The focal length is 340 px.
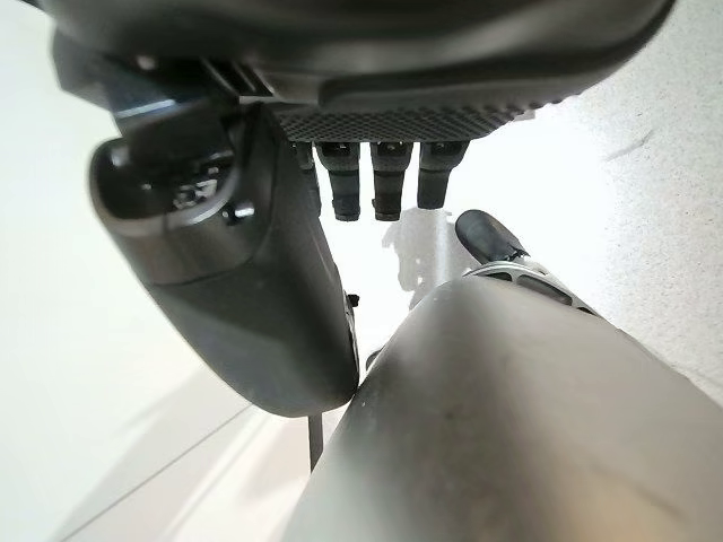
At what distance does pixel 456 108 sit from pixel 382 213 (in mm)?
120

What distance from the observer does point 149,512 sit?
32.0cm

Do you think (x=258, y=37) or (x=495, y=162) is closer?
(x=258, y=37)

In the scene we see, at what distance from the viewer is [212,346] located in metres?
0.061

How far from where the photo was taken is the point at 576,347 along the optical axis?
85mm

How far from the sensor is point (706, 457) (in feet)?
0.208

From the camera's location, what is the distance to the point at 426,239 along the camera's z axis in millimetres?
634

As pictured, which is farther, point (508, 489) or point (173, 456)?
point (173, 456)

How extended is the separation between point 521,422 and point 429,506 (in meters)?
0.021

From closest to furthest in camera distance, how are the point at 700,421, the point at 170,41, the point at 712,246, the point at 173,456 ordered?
the point at 170,41 < the point at 700,421 < the point at 173,456 < the point at 712,246

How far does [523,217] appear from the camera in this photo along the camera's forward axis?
59.6 centimetres

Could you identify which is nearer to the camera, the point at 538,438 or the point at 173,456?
the point at 538,438

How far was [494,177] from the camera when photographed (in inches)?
23.72

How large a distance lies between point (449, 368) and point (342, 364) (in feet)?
0.081

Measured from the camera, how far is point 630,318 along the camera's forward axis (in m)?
0.572

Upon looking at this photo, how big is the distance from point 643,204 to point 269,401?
69.3 cm

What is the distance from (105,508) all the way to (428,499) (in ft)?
1.175

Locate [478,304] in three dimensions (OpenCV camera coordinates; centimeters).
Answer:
(3.3, 0.6, 9.6)

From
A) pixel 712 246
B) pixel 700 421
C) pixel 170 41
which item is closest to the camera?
pixel 170 41

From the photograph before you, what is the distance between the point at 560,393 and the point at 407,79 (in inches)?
2.52

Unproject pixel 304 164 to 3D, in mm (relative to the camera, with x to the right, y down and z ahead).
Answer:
(-20, -42, 120)

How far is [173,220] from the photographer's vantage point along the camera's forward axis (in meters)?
0.046

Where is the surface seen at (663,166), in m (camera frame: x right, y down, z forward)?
(0.484, -0.185, 0.543)
